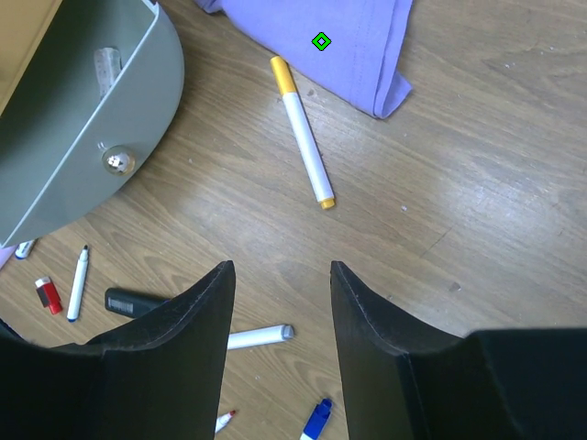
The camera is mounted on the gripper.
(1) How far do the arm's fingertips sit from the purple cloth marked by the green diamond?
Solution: 18.4 cm.
